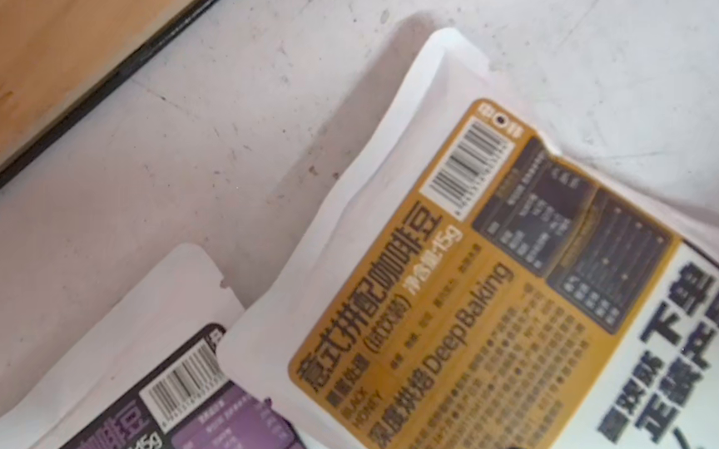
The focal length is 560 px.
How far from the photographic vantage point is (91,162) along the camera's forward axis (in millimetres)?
146

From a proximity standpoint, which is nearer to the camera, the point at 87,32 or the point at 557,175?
the point at 87,32

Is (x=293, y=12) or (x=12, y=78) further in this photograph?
(x=293, y=12)

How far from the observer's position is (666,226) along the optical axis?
0.157 metres

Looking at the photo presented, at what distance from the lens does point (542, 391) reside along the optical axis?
0.496ft

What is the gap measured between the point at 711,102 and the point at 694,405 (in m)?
0.068

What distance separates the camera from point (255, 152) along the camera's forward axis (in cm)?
15.1

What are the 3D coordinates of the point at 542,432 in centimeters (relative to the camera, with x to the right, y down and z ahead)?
(3.9, 4.4, 15.1)

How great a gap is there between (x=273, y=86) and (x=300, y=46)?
0.012m

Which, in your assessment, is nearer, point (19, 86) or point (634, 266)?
point (19, 86)

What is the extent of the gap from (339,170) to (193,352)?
0.060m

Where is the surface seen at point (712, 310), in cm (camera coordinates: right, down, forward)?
(8.0, 1.8, 16.2)

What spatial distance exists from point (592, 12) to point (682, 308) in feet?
0.232

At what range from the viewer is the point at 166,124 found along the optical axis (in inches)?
5.82

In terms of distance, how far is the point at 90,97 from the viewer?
0.457 ft

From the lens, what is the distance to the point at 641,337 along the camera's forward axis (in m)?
0.156

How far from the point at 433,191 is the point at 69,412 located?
0.114m

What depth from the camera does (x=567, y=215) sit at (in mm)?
152

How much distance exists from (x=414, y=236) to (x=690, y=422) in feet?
0.245

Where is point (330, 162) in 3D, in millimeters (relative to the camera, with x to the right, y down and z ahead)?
(-9, -16, 153)

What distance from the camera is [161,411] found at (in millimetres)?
144
